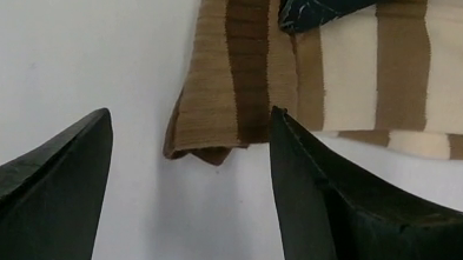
How far ahead along the tool axis is the brown-and-tan sock from the TCP? 46mm
From the jaws, how far left or right is the brown-and-tan sock? right 112mm
